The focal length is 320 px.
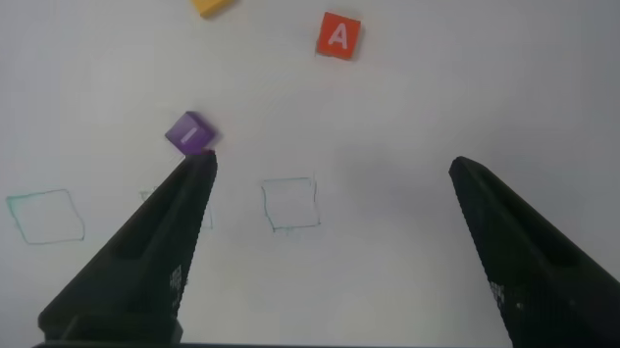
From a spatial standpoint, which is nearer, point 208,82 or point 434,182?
point 208,82

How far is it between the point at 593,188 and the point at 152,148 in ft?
1.376

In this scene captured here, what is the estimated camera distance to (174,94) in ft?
0.902

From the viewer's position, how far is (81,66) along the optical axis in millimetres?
267

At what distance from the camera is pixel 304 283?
318 millimetres

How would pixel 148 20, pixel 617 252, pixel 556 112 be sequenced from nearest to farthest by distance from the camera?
pixel 148 20
pixel 556 112
pixel 617 252

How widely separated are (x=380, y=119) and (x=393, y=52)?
0.058 meters

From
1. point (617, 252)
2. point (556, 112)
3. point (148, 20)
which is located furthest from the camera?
point (617, 252)

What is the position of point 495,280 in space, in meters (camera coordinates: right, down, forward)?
(0.056, 0.032, 0.094)

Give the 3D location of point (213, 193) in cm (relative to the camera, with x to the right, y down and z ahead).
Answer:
(-9.0, 1.8, 29.5)

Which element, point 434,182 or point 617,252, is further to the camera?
point 617,252

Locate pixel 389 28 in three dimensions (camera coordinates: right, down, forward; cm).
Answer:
(6.8, -12.3, 27.1)

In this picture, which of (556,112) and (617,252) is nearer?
(556,112)

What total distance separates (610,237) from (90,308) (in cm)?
43.4

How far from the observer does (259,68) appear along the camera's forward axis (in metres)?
0.274

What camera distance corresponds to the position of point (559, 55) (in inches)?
11.08

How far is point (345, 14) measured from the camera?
0.268m

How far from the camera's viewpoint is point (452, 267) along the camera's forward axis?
0.320 metres

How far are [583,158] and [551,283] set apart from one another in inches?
12.26

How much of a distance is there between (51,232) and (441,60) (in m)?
0.392

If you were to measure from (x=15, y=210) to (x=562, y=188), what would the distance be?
1.704 feet

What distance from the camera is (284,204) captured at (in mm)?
300

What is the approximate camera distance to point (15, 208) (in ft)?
0.951
